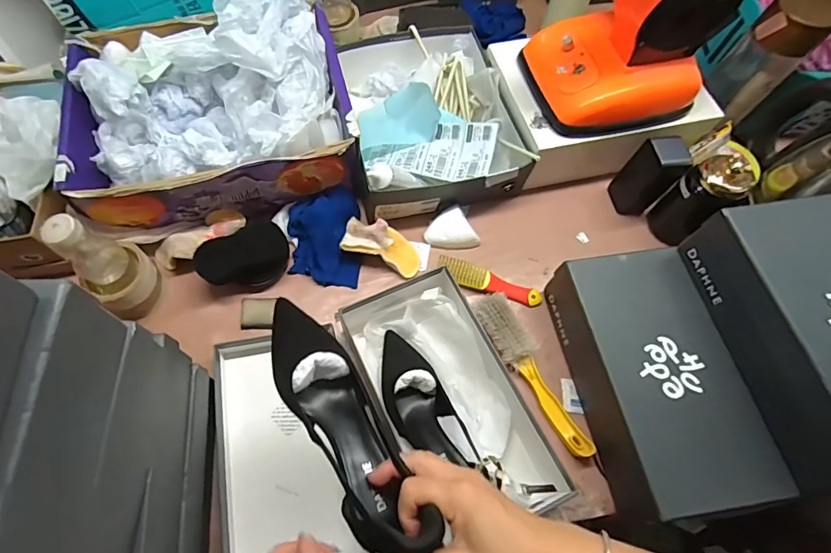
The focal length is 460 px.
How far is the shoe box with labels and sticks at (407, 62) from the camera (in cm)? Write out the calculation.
Edges: (399, 33), (434, 212)
Real span across the line of sight ≈ 30.5 cm
Span in the image = √((434 − 399)² + (212 − 33)²) = 182 px
Depth = focal length × real span / span in the image = 460 × 30.5 / 182 = 77.1 cm
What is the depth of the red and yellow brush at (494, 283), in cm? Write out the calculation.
Edges: (437, 263), (541, 304)
Real span across the line of sight ≈ 16.4 cm
Span in the image = √((541 − 437)² + (304 − 263)²) = 112 px
Depth = focal length × real span / span in the image = 460 × 16.4 / 112 = 67.4 cm
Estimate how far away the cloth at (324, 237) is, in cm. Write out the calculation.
Edges: (336, 187), (336, 286)
Real span across the line of sight ≈ 15.2 cm
Span in the image = 286 − 187 = 99 px
Depth = focal length × real span / span in the image = 460 × 15.2 / 99 = 70.6 cm
